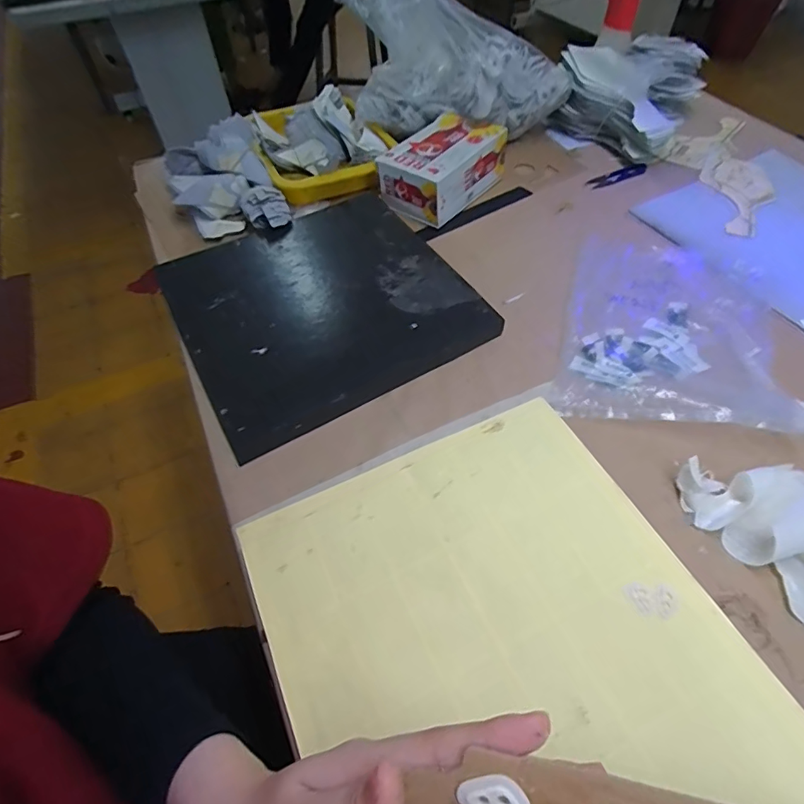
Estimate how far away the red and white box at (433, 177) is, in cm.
67.8
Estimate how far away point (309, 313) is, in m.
0.546
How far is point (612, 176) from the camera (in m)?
0.717
